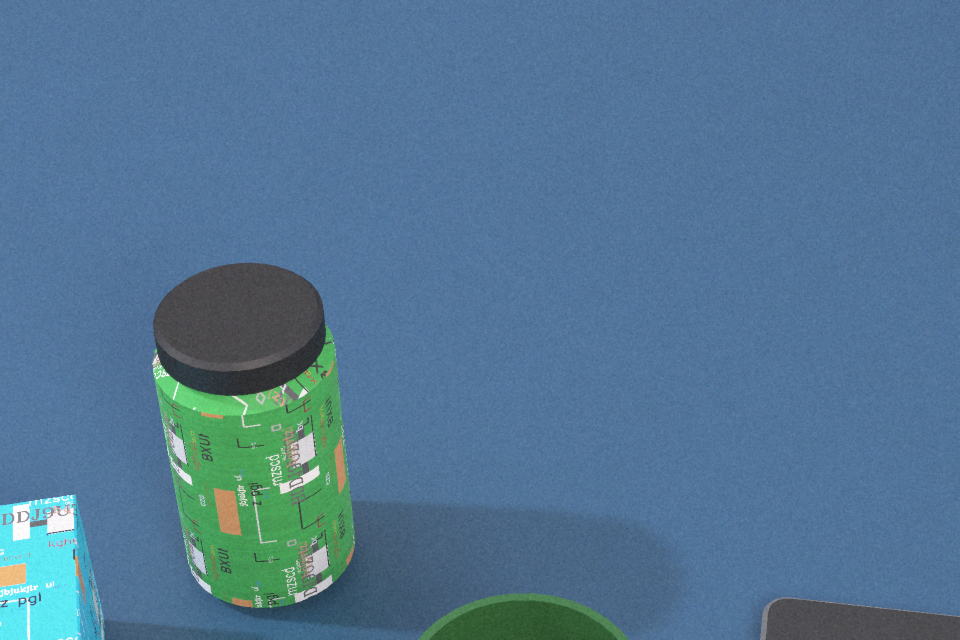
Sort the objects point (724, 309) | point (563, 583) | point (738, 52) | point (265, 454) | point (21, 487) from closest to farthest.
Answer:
point (265, 454)
point (563, 583)
point (21, 487)
point (724, 309)
point (738, 52)

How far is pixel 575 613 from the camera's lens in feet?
1.997

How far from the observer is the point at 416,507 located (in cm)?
78.2

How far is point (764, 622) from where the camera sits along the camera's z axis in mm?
718

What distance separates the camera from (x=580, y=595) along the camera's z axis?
29.21 inches

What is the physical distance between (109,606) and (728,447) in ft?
0.847

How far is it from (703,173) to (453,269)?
142 millimetres

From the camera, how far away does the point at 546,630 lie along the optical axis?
0.619m

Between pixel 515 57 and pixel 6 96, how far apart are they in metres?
0.272

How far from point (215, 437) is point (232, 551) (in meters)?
0.057

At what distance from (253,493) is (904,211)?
1.255 ft

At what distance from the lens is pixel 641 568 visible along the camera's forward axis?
75.2 cm

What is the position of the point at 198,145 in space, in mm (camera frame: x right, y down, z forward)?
(-144, -89, 989)

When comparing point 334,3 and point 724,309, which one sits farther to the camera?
point 334,3

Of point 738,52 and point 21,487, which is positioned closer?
point 21,487

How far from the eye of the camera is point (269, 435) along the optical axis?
0.681 meters

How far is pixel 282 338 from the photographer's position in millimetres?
673

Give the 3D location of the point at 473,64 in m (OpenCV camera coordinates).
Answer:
(-0.003, -0.137, 1.041)

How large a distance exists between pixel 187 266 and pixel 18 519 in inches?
9.60

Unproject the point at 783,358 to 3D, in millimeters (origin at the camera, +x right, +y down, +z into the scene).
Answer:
(132, 17, 845)

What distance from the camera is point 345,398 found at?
2.738 feet

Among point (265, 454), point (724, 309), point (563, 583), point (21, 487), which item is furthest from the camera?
point (724, 309)

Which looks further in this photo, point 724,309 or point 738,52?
point 738,52
